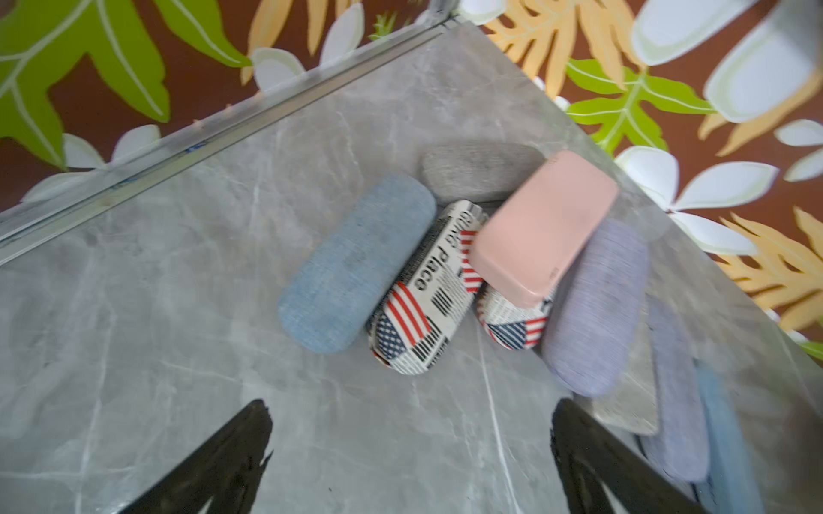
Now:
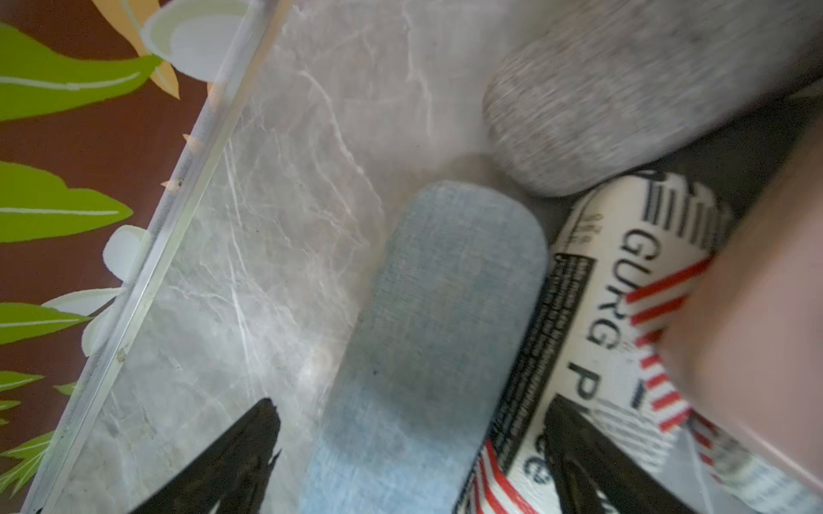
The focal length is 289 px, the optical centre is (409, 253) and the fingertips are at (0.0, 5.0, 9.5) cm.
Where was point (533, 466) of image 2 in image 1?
[419, 282]
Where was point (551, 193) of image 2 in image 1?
[439, 196]
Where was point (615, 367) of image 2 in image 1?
[453, 255]
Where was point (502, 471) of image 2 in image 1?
[405, 284]
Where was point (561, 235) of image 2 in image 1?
[440, 213]
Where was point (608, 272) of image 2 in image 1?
[455, 221]
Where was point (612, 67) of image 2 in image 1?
[464, 163]
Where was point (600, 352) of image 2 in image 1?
[449, 246]
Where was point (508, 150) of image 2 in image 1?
[427, 175]
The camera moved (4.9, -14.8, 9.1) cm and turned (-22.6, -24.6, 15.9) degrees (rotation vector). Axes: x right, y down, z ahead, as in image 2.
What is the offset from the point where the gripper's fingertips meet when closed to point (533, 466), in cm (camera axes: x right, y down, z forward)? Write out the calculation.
Match in image 1: (419, 282)
Lens distortion: small
Corrected for the turn = (419, 282) rotated by (22.6, 24.6, -15.9) degrees = (549, 137)
Disparity in y = 137 - 466 = -329 px
Pixels from centre = 137 - 253 = -116 px
Depth = (focal length × move down - pixels from centre × move ahead) / disparity = (289 × (-14.8) - (-116) × 9.1) / (-329) = (-4277.2 - (-1055.6)) / (-329) = -3221.6 / (-329) = 9.8 cm
Right of the camera ≈ 4.2 cm
Down from the camera ≈ 6.8 cm
Offset = (right, down, depth) - fingertips = (4.2, 6.8, 9.8) - (0.0, 5.0, 9.5) = (4.2, 1.8, 0.3) cm
Between the fingers? maybe
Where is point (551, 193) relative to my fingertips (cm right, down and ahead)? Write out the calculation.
Match in image 1: (439, 196)
Lens distortion: small
Corrected for the turn = (439, 196) rotated by (22.6, 24.6, -15.9) degrees = (556, 7)
Disparity in y = 7 - 193 = -186 px
Pixels from centre = 7 - 253 = -246 px
Depth = (focal length × move down - pixels from centre × move ahead) / disparity = (289 × (-14.8) - (-246) × 9.1) / (-186) = (-4277.2 - (-2238.6)) / (-186) = -2038.6 / (-186) = 11.0 cm
Right of the camera = (x - centre x) × depth / focal length = (551 - 409) × 11.0 / 289 = 5.4 cm
Down from the camera = (y - centre y) × depth / focal length = (193 - 253) × 11.0 / 289 = -2.3 cm
Offset = (right, down, depth) - fingertips = (5.4, -2.3, 11.0) - (0.0, 5.0, 9.5) = (5.4, -7.3, 1.5) cm
Between the fingers? no
